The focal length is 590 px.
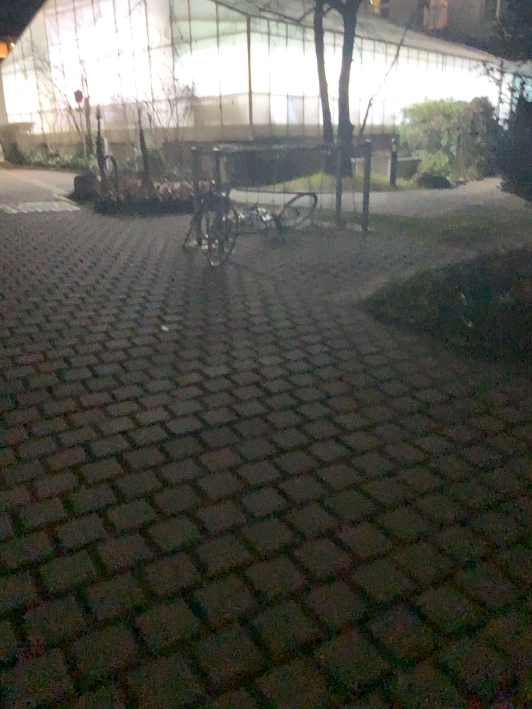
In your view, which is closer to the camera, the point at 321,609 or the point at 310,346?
the point at 321,609

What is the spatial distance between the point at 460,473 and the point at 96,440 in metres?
1.74

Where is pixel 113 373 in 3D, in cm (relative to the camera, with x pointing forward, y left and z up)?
(376, 96, -17)

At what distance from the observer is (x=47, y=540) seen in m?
2.22

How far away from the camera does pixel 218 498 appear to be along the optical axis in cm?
249

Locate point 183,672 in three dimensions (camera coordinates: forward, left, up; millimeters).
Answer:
(1671, 231, -920)

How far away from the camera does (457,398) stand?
3449 millimetres

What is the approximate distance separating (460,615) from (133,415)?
6.38ft

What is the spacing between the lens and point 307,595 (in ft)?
6.42

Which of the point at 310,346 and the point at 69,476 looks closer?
the point at 69,476

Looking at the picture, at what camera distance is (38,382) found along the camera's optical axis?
363 cm

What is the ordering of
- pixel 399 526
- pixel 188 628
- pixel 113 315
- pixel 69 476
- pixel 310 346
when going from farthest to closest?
pixel 113 315 → pixel 310 346 → pixel 69 476 → pixel 399 526 → pixel 188 628

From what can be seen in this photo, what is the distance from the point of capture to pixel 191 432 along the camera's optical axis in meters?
3.04

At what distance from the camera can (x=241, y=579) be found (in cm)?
203

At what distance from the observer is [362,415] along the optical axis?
325 cm

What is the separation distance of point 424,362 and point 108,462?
7.22 feet

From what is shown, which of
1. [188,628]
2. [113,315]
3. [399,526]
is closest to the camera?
[188,628]

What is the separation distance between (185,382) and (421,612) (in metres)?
2.10

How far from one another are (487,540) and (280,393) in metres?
1.54

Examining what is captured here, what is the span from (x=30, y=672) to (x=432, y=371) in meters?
2.88

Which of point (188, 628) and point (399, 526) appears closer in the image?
point (188, 628)

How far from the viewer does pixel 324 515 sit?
2.38 meters

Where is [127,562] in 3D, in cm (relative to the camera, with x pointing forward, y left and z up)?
(210, 49, -76)
